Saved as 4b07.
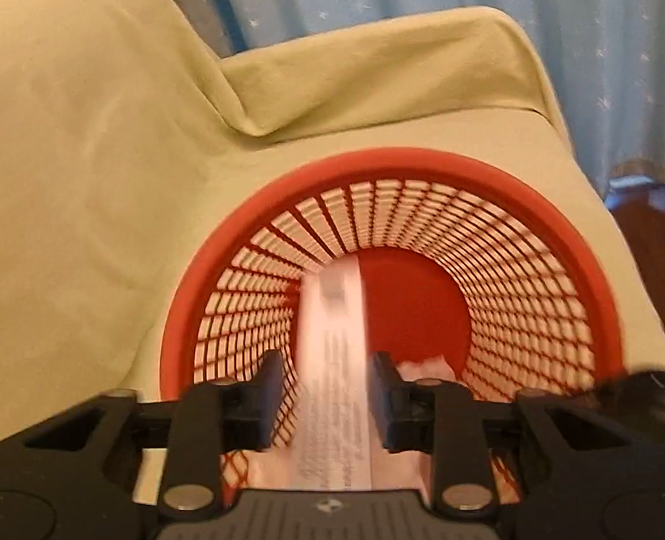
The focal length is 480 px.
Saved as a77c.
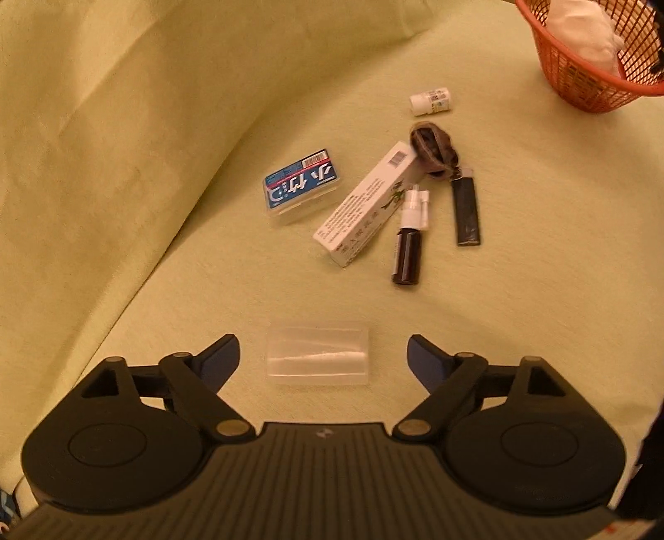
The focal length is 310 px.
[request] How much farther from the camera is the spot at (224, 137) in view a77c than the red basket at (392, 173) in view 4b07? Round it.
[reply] 15 cm
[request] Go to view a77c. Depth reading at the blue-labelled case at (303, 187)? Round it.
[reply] 28 cm
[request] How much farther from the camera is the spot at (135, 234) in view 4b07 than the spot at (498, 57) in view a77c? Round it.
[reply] 22 cm
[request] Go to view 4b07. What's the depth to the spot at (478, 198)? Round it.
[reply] 19 cm
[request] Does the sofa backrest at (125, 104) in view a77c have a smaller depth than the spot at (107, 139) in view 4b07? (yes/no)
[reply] Yes
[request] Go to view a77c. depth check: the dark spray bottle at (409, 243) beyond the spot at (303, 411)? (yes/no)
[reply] Yes
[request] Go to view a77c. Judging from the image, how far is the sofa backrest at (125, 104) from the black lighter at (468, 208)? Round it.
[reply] 35 cm
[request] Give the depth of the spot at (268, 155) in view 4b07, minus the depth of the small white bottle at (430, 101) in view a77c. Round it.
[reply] 50 cm
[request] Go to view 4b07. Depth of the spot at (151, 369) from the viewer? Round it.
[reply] 49 cm
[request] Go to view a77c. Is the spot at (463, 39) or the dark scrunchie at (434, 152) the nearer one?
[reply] The dark scrunchie at (434, 152)
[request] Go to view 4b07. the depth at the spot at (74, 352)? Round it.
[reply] 42 cm
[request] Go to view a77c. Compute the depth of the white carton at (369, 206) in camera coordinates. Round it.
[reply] 25 cm
